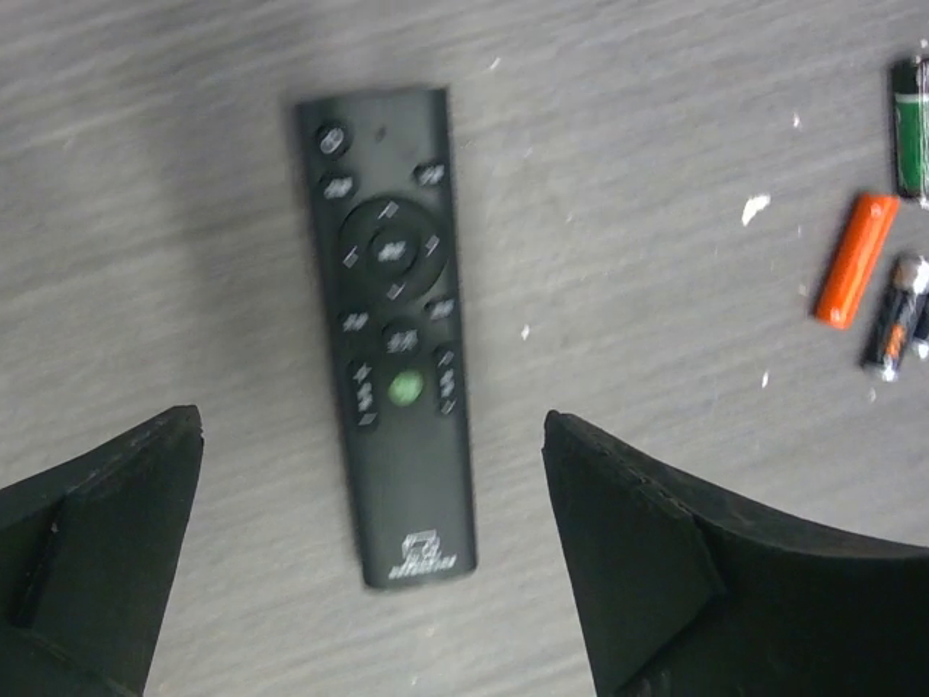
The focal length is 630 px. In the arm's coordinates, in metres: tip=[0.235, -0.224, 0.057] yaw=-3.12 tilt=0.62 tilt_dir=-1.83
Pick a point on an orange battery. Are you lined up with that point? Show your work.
Orange battery: pixel (876, 211)
Where the gripper would land if lowered vertically: (350, 387)
Gap right in the picture ≈ 0.170 m
Gap up in the picture ≈ 0.046 m
Picture right, in the arm's axes = (cos(yaw), sin(yaw)) = (cos(-3.12), sin(-3.12)) = (-1.000, -0.022)
Picture up, in the arm's axes = (-sin(yaw), cos(yaw)) = (0.022, -1.000)
Move = gap right · picture right + gap up · picture up = 0.170 · (-1.000, -0.022) + 0.046 · (0.022, -1.000) = (-0.169, -0.050) m
Target = tip + move = (0.235, -0.224) + (-0.169, -0.050) = (0.066, -0.274) m
Length of the move = √((-0.169)² + (-0.050)²) = 0.176 m
Lined up (within 0.02 m)? 0.176 ≥ 0.02, so no
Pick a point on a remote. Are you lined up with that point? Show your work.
Remote: pixel (375, 134)
Where the gripper would land if lowered vertically: (350, 387)
Gap right in the picture ≈ 0.007 m
Gap up in the picture ≈ 0.068 m
Picture right, in the arm's axes = (cos(yaw), sin(yaw)) = (cos(-3.12), sin(-3.12)) = (-1.000, -0.022)
Picture up, in the arm's axes = (-sin(yaw), cos(yaw)) = (0.022, -1.000)
Move = gap right · picture right + gap up · picture up = 0.007 · (-1.000, -0.022) + 0.068 · (0.022, -1.000) = (-0.006, -0.068) m
Target = tip + move = (0.235, -0.224) + (-0.006, -0.068) = (0.229, -0.292) m
Length of the move = √((-0.006)² + (-0.068)²) = 0.068 m
Lined up (within 0.02 m)? 0.068 ≥ 0.02, so no
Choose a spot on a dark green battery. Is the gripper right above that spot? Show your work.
Dark green battery: pixel (913, 76)
Where the gripper would land if lowered vertically: (350, 387)
Gap right in the picture ≈ 0.172 m
Gap up in the picture ≈ 0.086 m
Picture right, in the arm's axes = (cos(yaw), sin(yaw)) = (cos(-3.12), sin(-3.12)) = (-1.000, -0.022)
Picture up, in the arm's axes = (-sin(yaw), cos(yaw)) = (0.022, -1.000)
Move = gap right · picture right + gap up · picture up = 0.172 · (-1.000, -0.022) + 0.086 · (0.022, -1.000) = (-0.170, -0.090) m
Target = tip + move = (0.235, -0.224) + (-0.170, -0.090) = (0.065, -0.314) m
Length of the move = √((-0.170)² + (-0.090)²) = 0.192 m
Lined up (within 0.02 m)? 0.192 ≥ 0.02, so no
